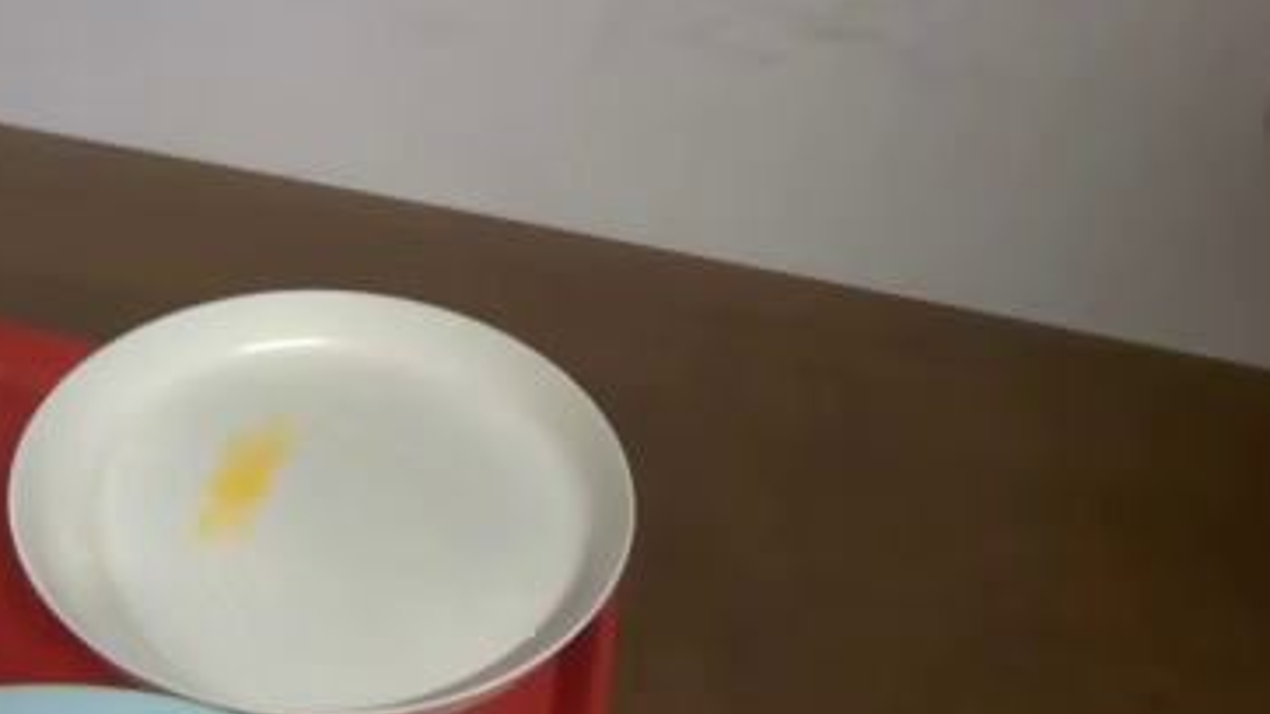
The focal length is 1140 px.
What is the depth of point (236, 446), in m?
0.376
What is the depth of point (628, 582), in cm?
37.6
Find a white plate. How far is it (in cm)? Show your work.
Position in the image: (320, 505)
Opposite edges: (34, 421), (612, 589)
Size in the image = √((612 − 34)² + (589 − 421)²) = 602 px
Real size ≈ 18.4 cm
Distance = focal length × real size ÷ size in the image = 1140 × 18.4 ÷ 602 = 34.8 cm
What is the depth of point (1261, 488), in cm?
50.7
